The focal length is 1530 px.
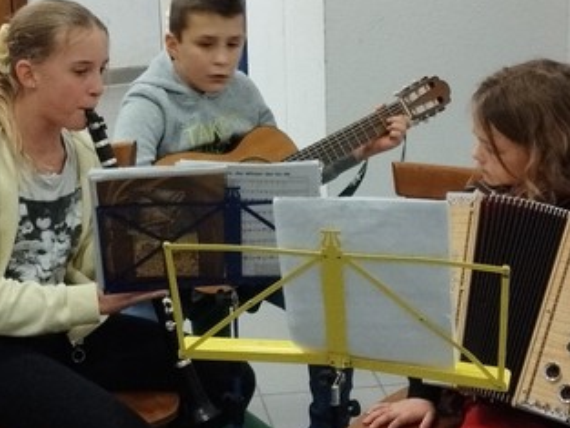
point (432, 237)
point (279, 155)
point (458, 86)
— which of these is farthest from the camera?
point (458, 86)

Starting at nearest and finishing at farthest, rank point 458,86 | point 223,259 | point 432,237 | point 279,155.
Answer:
1. point 432,237
2. point 223,259
3. point 279,155
4. point 458,86

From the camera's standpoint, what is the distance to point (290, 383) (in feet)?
12.2

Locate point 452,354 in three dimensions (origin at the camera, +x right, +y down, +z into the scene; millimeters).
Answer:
(225, 188, 2075)

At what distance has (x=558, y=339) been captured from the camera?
2.35 metres

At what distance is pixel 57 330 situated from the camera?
8.44 ft

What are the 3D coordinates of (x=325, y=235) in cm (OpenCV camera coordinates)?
(5, 3, 206)

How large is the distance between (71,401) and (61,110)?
501mm

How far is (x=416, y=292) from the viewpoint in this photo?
2055mm

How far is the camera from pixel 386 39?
12.9ft

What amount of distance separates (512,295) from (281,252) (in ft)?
1.65

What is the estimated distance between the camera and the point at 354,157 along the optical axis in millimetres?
2875

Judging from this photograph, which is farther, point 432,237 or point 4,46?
point 4,46

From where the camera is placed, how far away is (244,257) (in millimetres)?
2375

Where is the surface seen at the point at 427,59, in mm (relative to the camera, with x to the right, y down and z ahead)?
(363, -397, 3939)

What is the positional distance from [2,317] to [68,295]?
0.12 m

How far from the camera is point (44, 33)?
2587mm

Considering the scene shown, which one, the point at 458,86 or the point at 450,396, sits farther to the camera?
the point at 458,86

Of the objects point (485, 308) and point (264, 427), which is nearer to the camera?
point (485, 308)

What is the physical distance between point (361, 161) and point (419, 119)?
0.50 ft

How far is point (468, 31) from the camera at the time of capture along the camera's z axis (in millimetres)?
3940

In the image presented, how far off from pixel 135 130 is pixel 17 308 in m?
0.61

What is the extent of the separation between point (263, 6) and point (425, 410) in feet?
7.47
